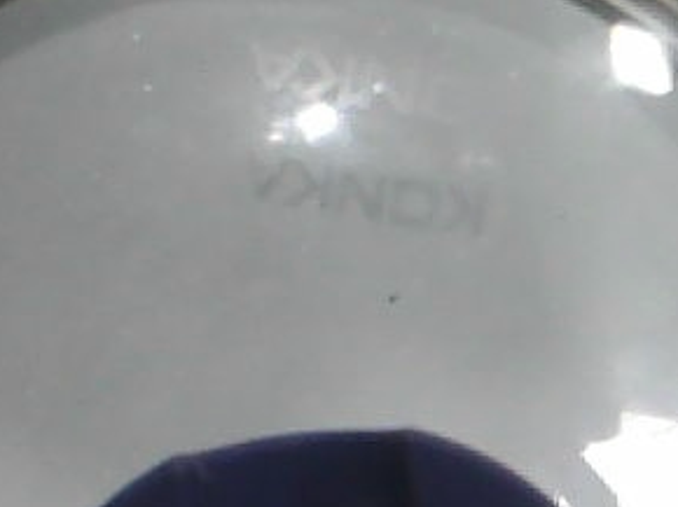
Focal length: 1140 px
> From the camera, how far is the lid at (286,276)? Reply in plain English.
Maybe 15.9 centimetres.
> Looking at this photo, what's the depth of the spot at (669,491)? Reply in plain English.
I'd say 16.7 centimetres.
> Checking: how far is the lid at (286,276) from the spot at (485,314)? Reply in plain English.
2.9 centimetres
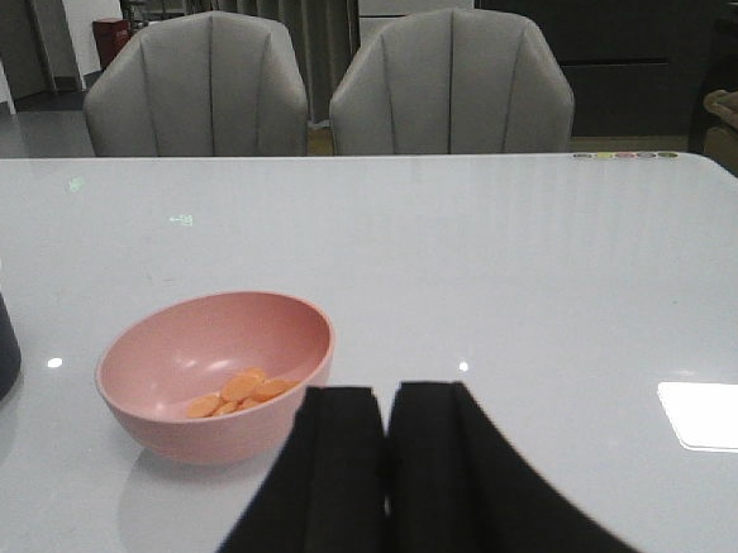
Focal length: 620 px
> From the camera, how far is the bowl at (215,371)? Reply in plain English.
Maybe 42.0 centimetres.
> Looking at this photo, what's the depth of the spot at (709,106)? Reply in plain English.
I'd say 139.5 centimetres.
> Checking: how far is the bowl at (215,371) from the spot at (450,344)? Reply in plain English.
16.8 centimetres
